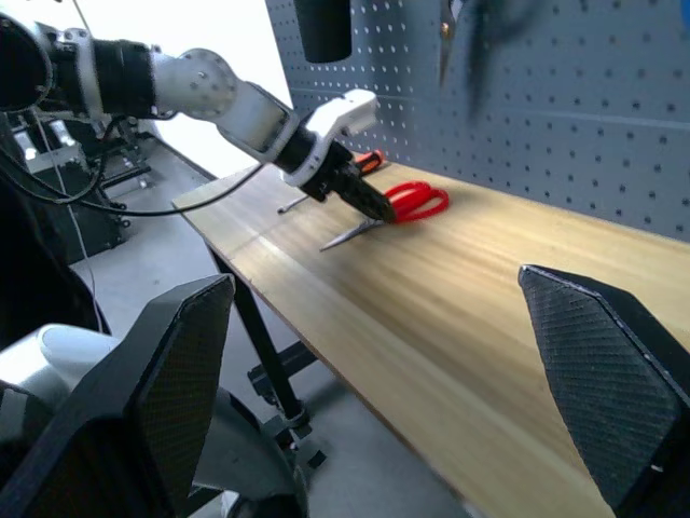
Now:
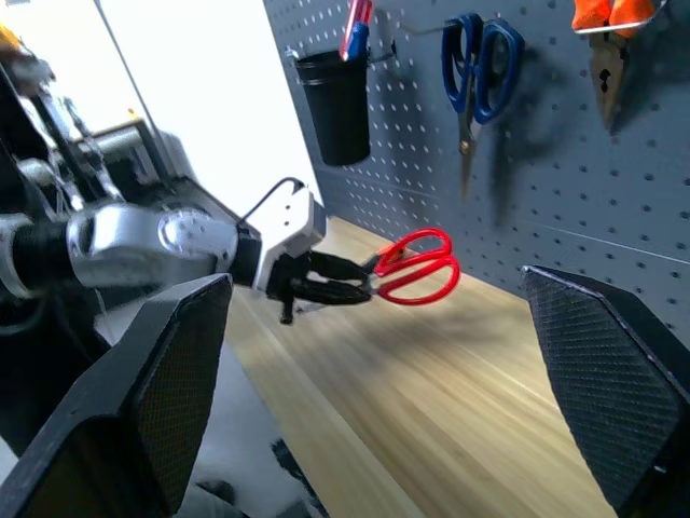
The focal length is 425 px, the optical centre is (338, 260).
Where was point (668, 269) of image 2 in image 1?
[624, 131]
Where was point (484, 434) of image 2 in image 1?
[461, 284]
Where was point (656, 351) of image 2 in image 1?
on the gripper
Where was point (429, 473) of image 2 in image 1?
[412, 316]
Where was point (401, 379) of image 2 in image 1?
[383, 254]
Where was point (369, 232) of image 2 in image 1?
hidden
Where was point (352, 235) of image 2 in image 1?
hidden
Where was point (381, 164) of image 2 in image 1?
[360, 73]
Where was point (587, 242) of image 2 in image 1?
[554, 118]
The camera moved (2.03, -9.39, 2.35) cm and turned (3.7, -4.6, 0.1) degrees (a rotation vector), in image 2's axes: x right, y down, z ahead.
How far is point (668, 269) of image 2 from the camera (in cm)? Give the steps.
Same point in image 1: (624, 131)
Lens distortion: small
Corrected for the turn = (624, 131) rotated by (-3.7, 4.6, -0.1) degrees = (670, 153)
Shift in y = 153 - 269 = -116 px
Pixels from centre = 153 - 260 = -107 px
Depth = (focal length × move down - pixels from centre × move ahead) / shift = (425 × (-9.39) - (-107) × 2.35) / (-116) = (-3990.75 - (-251.45)) / (-116) = -3739.3 / (-116) = 32.2 cm
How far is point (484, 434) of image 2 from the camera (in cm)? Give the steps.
Same point in image 1: (461, 284)
Lens distortion: small
Corrected for the turn = (461, 284) rotated by (-3.7, 4.6, -0.1) degrees = (500, 312)
Shift in y = 312 - 434 = -122 px
Pixels from centre = 312 - 260 = 52 px
Depth = (focal length × move down - pixels from centre × move ahead) / shift = (425 × (-9.39) - 52 × 2.35) / (-122) = (-3990.75 - 122.2) / (-122) = -4112.95 / (-122) = 33.7 cm
